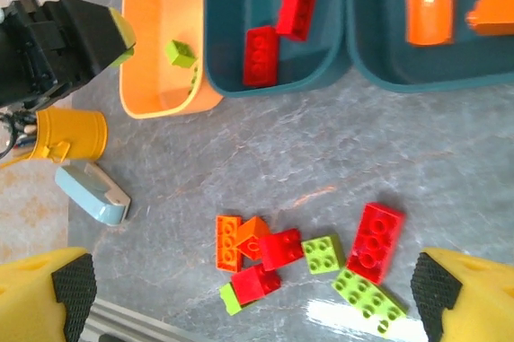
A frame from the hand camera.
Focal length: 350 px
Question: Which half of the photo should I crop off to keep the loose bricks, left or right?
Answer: left

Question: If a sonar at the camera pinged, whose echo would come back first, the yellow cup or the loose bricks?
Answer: the loose bricks

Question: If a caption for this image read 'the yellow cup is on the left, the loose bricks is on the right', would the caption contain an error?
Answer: no

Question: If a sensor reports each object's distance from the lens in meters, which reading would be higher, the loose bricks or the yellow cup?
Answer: the yellow cup

